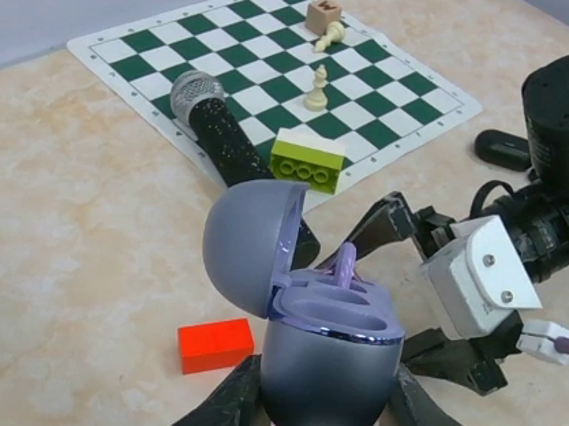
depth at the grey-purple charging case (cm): 11
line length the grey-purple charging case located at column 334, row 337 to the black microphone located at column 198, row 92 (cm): 49
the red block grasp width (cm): 3
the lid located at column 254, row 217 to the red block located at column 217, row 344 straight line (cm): 31
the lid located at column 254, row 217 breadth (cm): 2
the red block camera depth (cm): 41
